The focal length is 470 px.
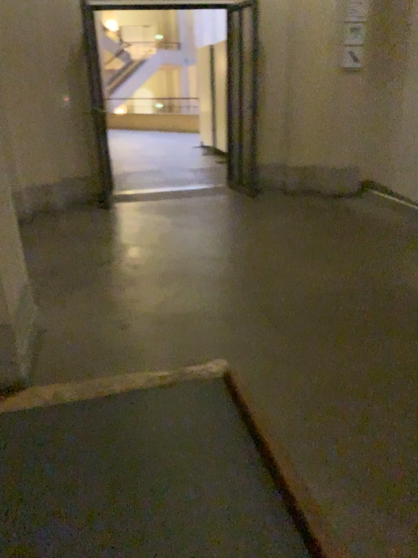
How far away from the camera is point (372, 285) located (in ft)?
10.4

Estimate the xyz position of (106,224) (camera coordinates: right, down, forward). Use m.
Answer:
(-1.02, -0.49, 4.72)

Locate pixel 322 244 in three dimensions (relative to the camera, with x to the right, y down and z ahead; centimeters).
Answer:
(97, -25, 399)

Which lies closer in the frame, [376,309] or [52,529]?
[52,529]

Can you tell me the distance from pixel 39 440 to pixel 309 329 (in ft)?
4.98

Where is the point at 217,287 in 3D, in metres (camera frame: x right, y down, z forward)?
(0.07, 0.10, 3.21)

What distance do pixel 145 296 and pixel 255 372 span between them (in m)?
1.11

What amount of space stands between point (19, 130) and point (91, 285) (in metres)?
2.43

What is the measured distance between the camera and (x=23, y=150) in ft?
16.1

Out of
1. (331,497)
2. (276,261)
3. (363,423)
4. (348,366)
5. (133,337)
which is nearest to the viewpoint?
(331,497)

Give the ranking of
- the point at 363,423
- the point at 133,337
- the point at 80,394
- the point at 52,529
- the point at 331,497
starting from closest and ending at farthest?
the point at 52,529 < the point at 331,497 < the point at 363,423 < the point at 80,394 < the point at 133,337

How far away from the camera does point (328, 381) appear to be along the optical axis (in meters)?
2.17

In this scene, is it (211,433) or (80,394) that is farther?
(80,394)

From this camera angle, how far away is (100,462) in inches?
65.4

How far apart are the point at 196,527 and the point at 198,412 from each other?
59 centimetres

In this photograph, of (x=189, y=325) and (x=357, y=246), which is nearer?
(x=189, y=325)

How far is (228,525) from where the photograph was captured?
53.7 inches

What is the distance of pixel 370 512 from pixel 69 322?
6.26 feet

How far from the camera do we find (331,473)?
167 centimetres

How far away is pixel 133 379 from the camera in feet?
7.15

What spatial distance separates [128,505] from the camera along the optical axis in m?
1.46

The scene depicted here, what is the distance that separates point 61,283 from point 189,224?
1.67 meters

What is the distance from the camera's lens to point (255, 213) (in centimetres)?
496
